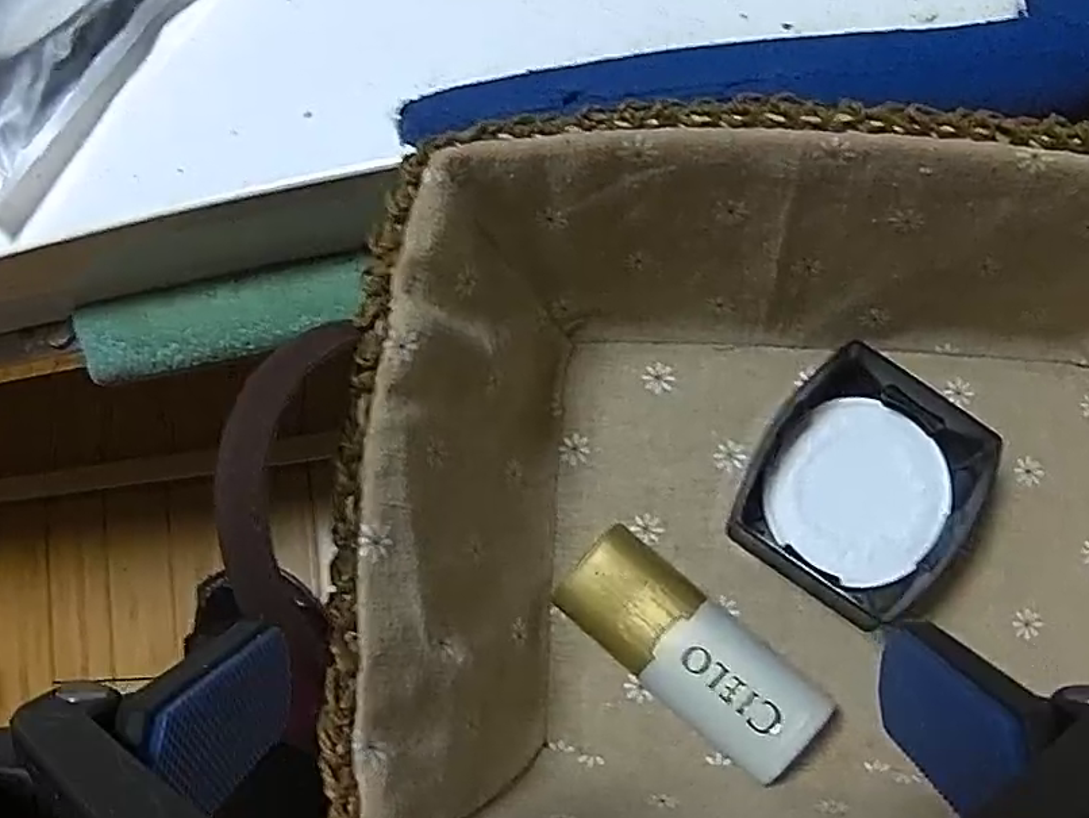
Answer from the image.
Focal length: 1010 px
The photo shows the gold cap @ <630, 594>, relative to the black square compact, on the left.
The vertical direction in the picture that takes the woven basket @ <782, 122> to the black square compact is down.
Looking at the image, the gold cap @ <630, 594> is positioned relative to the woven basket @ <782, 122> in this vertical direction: down.
